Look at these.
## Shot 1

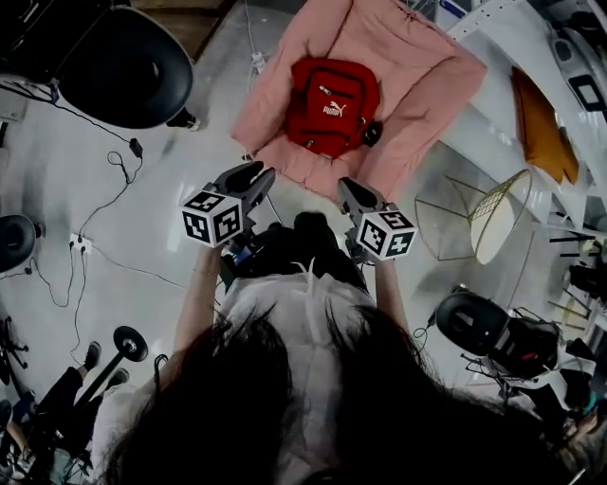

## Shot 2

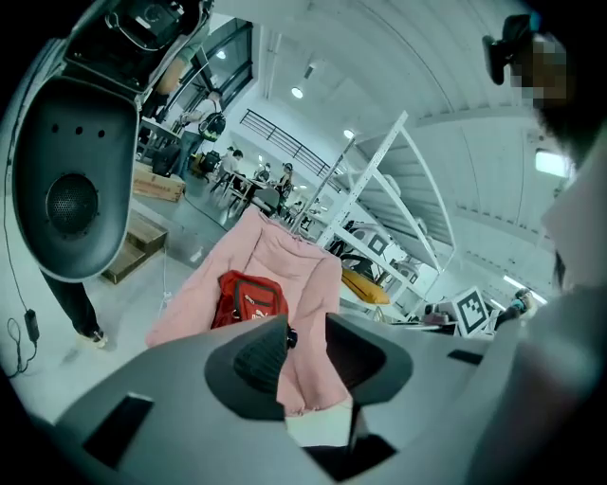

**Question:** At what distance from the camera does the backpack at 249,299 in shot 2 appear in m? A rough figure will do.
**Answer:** approx. 0.5 metres

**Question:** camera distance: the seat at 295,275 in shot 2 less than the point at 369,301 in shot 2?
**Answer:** yes

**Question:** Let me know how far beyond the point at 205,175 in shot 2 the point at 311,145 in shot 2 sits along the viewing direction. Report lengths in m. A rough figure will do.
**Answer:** approx. 1.6 metres

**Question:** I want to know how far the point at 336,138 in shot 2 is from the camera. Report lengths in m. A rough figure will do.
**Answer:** approx. 5.4 metres

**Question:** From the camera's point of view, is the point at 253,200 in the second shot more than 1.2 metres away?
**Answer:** yes

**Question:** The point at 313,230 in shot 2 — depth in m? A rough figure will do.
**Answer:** approx. 3.3 metres

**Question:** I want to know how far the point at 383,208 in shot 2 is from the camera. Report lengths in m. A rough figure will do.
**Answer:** approx. 1.2 metres

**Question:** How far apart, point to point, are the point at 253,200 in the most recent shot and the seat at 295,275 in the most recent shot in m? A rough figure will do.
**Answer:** approx. 2.1 metres

